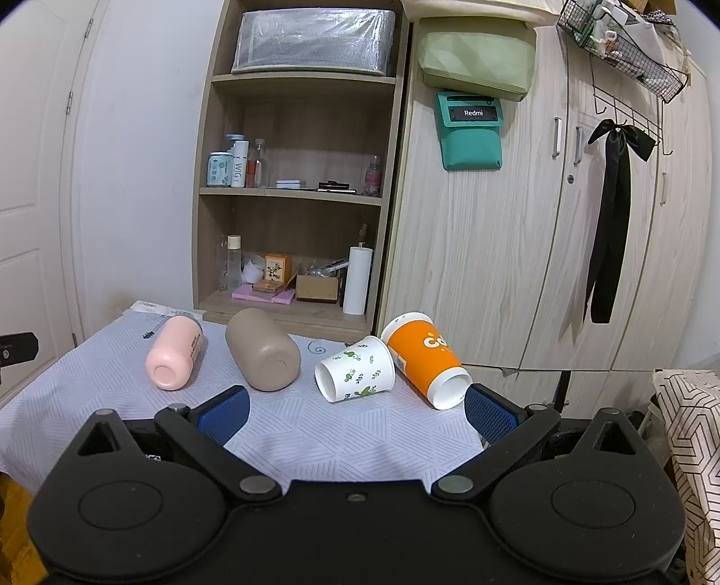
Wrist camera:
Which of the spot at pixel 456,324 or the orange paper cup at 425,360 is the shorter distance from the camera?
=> the orange paper cup at 425,360
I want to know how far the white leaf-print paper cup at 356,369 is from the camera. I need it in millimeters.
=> 384 millimeters
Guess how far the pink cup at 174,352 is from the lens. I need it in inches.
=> 13.7 inches
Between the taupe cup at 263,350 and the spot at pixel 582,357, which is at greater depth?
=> the spot at pixel 582,357
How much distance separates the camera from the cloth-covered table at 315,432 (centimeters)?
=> 34.2 centimeters
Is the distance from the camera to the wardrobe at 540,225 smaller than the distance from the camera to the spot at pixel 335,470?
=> no
